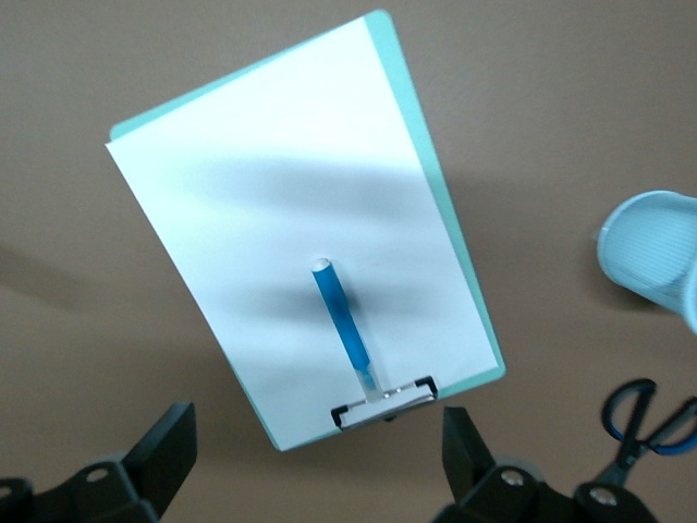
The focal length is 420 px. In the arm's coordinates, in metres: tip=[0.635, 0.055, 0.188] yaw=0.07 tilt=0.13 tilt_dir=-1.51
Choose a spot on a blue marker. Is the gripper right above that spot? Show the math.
Blue marker: at (322, 271)
Where the gripper would land: (335, 283)
Error right in the picture ≈ -0.010 m
Error up in the picture ≈ 0.010 m
Picture right, in the arm's axes = (cos(yaw), sin(yaw)) = (cos(0.07), sin(0.07)) = (0.998, 0.070)
Picture up, in the arm's axes = (-sin(yaw), cos(yaw)) = (-0.070, 0.998)
Move = error right · picture right + error up · picture up = -0.010 · (0.998, 0.070) + 0.010 · (-0.070, 0.998) = (-0.011, 0.009) m
Goal = tip + move = (0.635, 0.055) + (-0.011, 0.009) = (0.624, 0.064) m
Length of the move = √((-0.011)² + 0.009²) = 0.014 m
Lined up (within 0.02 m)? 0.014 < 0.02, so yes
